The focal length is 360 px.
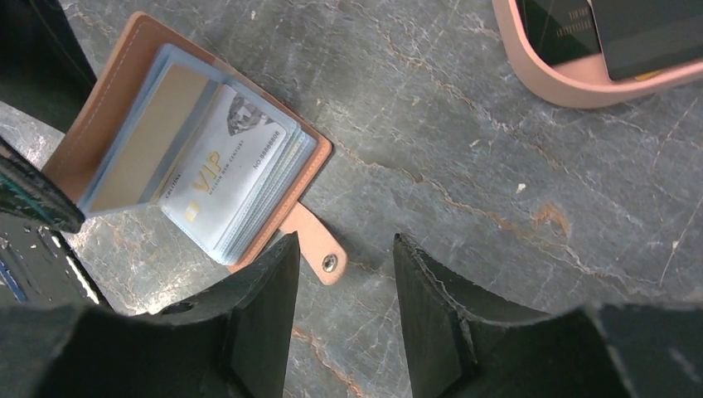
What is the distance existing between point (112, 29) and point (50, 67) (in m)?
0.12

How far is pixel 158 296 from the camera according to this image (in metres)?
0.25

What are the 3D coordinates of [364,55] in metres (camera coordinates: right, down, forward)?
(0.008, -0.084, 0.207)

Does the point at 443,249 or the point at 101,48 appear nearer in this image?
the point at 443,249

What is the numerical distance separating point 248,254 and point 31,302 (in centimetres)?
20.9

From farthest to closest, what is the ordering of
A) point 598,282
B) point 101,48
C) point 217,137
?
1. point 101,48
2. point 217,137
3. point 598,282

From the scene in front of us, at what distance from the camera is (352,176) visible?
0.21 m

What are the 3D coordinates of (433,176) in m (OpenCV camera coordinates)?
(0.046, -0.013, 0.198)

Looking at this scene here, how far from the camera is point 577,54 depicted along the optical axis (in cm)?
17.1

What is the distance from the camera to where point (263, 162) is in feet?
0.66

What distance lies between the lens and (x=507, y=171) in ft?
0.61

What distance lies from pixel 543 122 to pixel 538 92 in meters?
0.02

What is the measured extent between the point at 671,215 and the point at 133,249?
0.32 m

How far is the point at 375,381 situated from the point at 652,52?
218mm

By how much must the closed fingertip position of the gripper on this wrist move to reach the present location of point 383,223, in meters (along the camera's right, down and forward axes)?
(0.021, -0.003, 0.057)

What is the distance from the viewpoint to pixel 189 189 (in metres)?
0.21

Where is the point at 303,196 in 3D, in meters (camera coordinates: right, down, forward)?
(-0.028, -0.002, 0.220)

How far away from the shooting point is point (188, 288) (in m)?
0.24

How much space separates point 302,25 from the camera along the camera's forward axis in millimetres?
216

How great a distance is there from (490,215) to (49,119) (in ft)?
0.77

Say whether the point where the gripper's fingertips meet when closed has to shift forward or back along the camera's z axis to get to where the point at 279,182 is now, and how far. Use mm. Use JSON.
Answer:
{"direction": "forward", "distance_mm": 59}

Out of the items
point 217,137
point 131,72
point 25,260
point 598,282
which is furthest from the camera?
point 25,260

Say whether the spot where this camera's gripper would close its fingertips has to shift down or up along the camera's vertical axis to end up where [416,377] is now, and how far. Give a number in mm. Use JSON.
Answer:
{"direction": "down", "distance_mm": 33}

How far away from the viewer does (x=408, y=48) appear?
0.20 meters

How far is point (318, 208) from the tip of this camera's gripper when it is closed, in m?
0.07

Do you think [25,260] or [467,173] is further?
[25,260]
